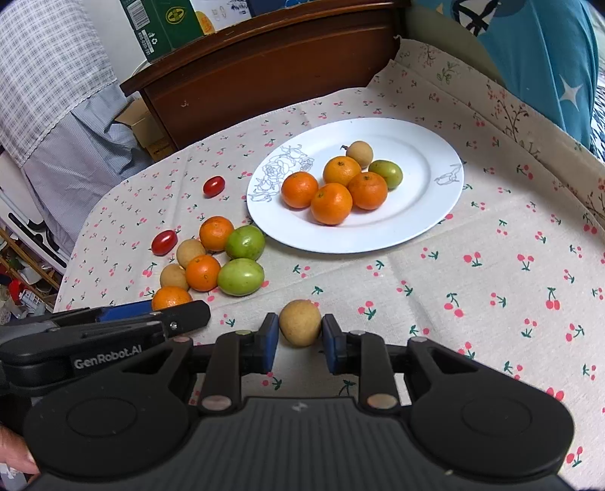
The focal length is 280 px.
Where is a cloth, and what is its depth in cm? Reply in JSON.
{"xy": [526, 311], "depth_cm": 13.4}
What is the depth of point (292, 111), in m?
0.397
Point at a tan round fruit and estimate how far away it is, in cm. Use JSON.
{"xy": [299, 317], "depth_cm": 14.3}
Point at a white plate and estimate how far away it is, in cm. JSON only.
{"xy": [429, 191], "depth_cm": 21.2}
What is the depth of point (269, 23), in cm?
30.9
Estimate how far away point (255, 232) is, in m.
0.221
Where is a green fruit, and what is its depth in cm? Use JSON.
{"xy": [240, 277], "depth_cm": 19.8}
